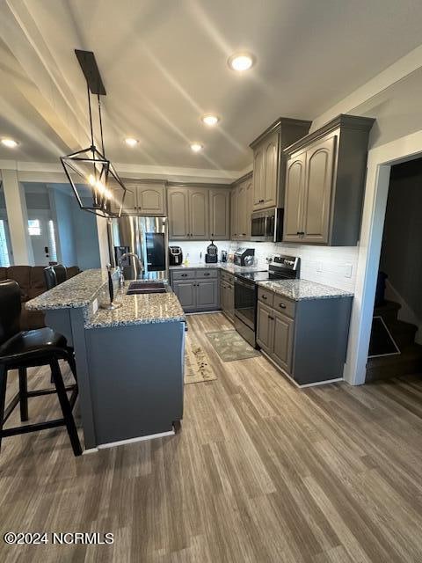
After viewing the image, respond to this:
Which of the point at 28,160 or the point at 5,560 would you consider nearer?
the point at 5,560

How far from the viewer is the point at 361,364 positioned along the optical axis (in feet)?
7.92

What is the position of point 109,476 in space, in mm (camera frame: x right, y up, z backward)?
(-638, -1223, -1496)

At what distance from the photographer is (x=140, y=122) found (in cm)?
276

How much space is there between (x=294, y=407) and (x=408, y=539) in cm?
98

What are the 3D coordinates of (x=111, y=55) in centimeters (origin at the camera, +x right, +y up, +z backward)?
(-72, 163, -173)

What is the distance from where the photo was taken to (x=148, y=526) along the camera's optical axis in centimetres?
124

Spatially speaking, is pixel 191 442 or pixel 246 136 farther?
pixel 246 136

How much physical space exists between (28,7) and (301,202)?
242cm

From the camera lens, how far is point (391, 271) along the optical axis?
3137 mm

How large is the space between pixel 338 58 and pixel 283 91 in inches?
19.2

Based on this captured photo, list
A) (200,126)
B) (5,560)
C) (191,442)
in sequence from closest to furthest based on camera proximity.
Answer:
(5,560) < (191,442) < (200,126)

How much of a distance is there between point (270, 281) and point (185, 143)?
227cm

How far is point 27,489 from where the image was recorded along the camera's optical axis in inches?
55.7

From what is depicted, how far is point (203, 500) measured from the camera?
53.8 inches

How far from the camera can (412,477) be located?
1.50 meters

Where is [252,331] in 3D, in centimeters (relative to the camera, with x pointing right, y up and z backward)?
(55, -66, -315)

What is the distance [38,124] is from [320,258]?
357cm

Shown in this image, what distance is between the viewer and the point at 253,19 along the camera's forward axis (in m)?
1.42

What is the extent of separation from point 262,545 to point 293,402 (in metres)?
1.16

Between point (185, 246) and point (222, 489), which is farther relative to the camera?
point (185, 246)

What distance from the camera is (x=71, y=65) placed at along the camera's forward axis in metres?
1.86

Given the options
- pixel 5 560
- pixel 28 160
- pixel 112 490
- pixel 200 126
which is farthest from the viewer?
pixel 28 160
